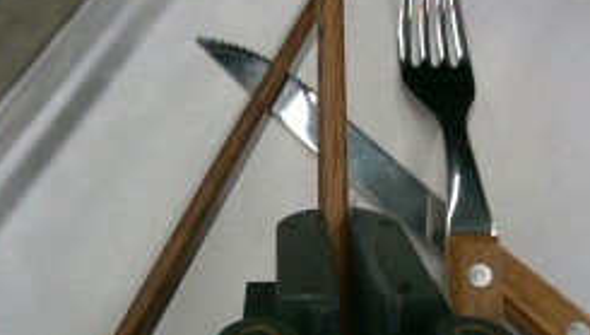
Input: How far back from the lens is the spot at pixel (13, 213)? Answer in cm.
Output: 15.2 cm
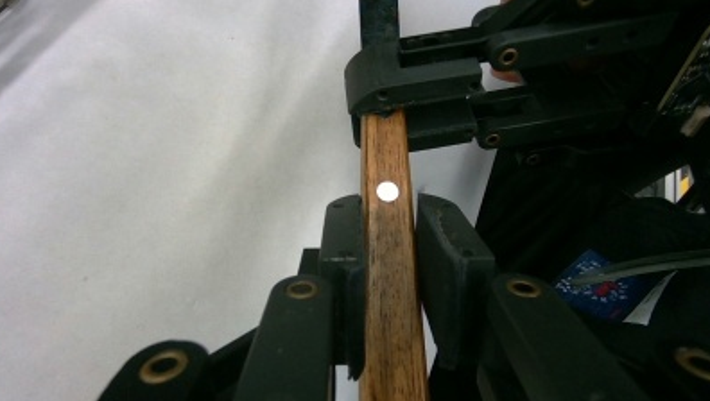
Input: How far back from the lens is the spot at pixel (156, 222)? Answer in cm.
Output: 16.0 cm
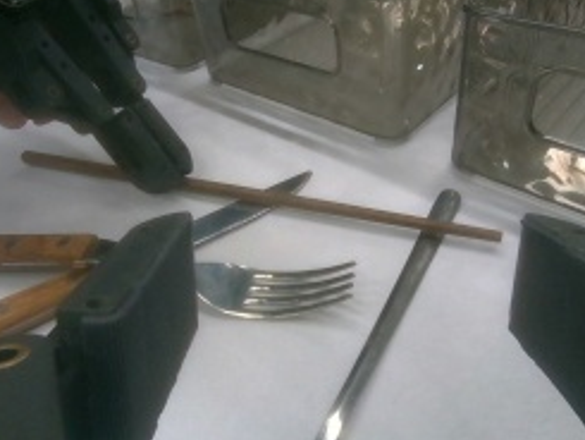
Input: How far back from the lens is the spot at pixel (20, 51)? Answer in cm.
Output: 20.0 cm
